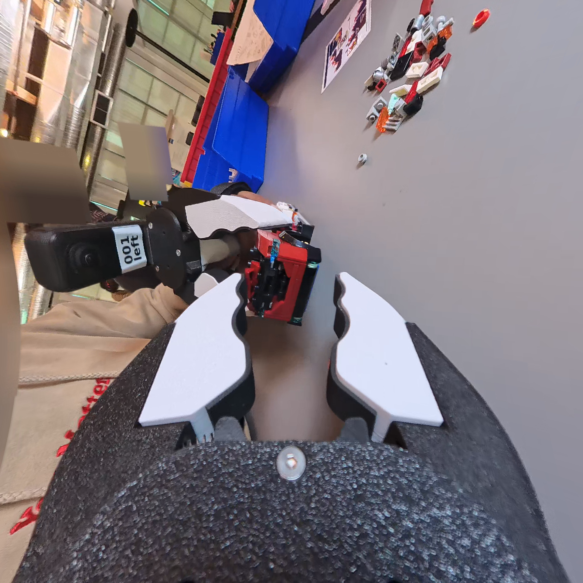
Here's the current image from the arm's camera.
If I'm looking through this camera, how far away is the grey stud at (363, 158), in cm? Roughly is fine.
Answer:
The depth is 21 centimetres.
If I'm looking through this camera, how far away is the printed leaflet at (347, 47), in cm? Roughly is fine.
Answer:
The depth is 31 centimetres.
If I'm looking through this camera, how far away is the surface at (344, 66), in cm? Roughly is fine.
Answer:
The depth is 30 centimetres.
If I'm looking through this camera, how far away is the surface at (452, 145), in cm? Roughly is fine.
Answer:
The depth is 15 centimetres.
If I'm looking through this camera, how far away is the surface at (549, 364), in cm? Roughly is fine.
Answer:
The depth is 9 centimetres.
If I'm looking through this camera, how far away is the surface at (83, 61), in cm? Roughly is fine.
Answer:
The depth is 436 centimetres.
